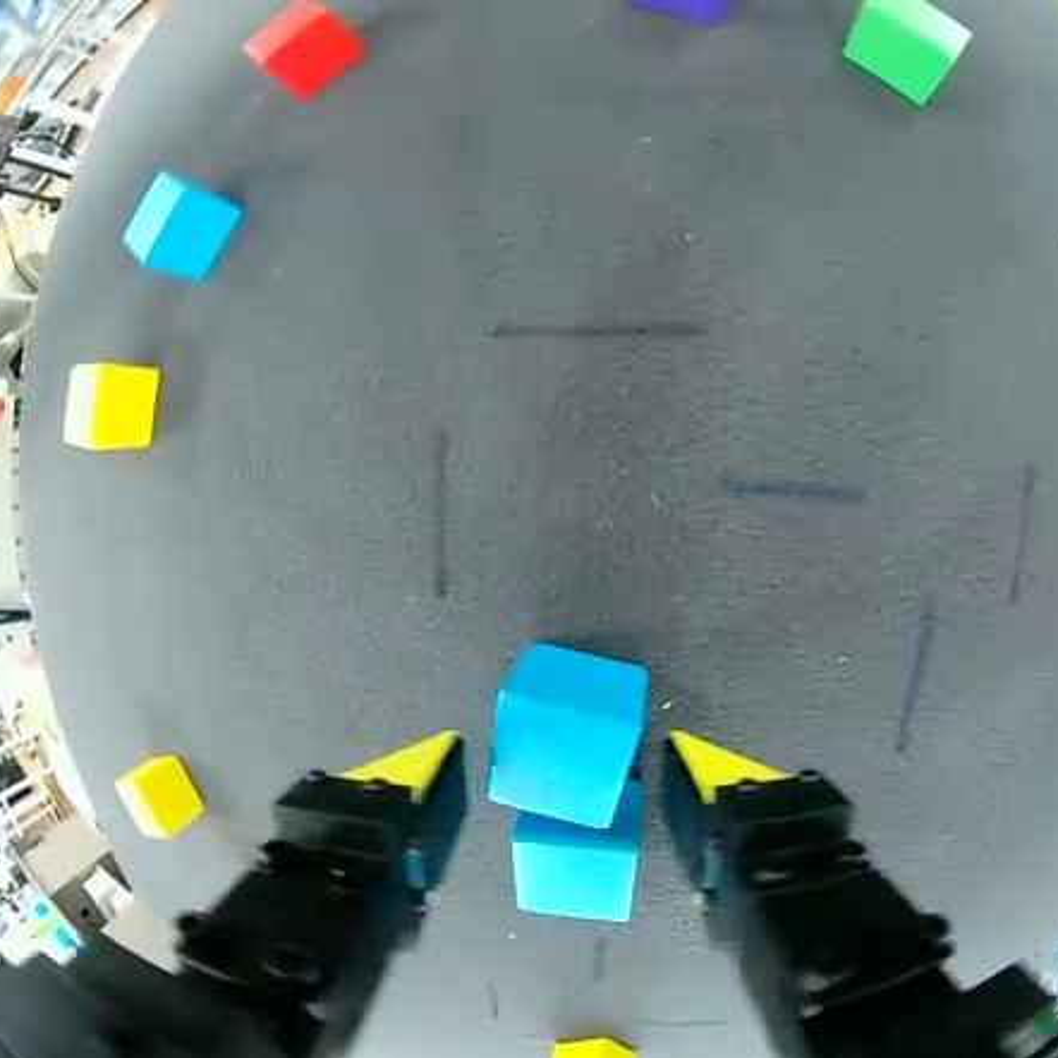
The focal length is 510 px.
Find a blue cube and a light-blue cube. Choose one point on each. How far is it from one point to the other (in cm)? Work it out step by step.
Blue cube: pixel (573, 872), depth: about 10.4 cm
Light-blue cube: pixel (568, 704), depth: about 9.9 cm
Offset in the image plane: about 4.6 cm
Depth offset = 10.4 - 9.9 = 0.5 cm
Distance = sqrt(offset in the image plane^2 + depth offset^2) = sqrt(4.6^2 + 0.5^2) = 4.6 cm
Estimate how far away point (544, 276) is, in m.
0.111
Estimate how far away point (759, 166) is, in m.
0.097
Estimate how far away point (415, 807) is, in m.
0.076
